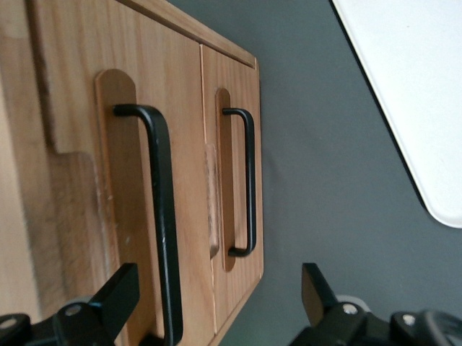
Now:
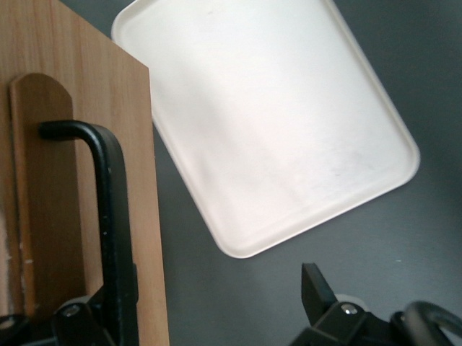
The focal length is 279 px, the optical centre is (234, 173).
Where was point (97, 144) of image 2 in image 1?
moved
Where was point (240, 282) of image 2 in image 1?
[446, 251]
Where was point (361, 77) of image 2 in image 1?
out of view
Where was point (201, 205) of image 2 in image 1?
[410, 165]
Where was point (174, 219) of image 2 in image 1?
[372, 178]
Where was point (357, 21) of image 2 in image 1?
out of view
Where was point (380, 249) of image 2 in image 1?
out of view
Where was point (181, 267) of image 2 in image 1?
[373, 228]
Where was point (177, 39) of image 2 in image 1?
out of view
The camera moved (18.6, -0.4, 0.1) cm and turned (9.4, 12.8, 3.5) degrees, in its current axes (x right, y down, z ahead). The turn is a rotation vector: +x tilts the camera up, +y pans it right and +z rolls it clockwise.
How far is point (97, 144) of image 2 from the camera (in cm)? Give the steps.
In image 1: it moved, so can't triangulate
Estimated depth ≈ 11.2 cm
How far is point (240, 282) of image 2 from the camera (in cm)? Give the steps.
In image 1: (446, 251)
Lens distortion: small
With the camera's turn undone = (446, 251) rotated by (-9.4, -12.8, -3.5) degrees = (374, 278)
Shift in x = 374 − 240 = 134 px
Pixels from centre = 374 − 234 = 140 px
Depth = (focal length × move right − pixels from centre × move ahead) ÷ shift = (279 × 18.6 − 140 × 0.1) ÷ 134 = (5189.4 − 14) ÷ 134 = 5175.4 ÷ 134 = 38.6 cm
